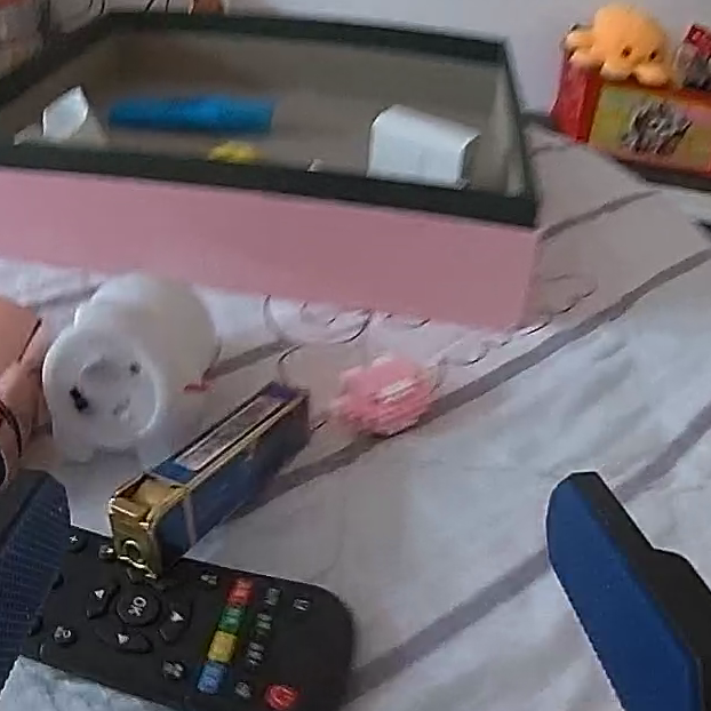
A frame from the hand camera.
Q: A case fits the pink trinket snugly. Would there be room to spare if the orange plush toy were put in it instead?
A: No
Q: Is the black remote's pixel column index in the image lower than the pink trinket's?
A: Yes
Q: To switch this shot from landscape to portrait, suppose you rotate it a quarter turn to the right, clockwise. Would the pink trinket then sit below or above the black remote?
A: Below
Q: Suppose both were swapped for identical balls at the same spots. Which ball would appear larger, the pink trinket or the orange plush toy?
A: The pink trinket
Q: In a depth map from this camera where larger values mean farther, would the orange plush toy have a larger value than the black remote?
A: Yes
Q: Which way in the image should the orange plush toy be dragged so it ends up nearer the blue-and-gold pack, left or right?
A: Left
